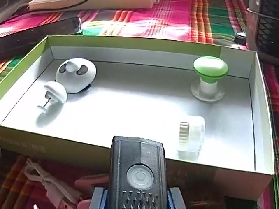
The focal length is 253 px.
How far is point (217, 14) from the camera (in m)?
0.383
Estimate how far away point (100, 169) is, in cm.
17.7
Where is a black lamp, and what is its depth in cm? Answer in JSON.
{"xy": [139, 205], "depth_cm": 10.4}
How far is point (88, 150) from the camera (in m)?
0.164
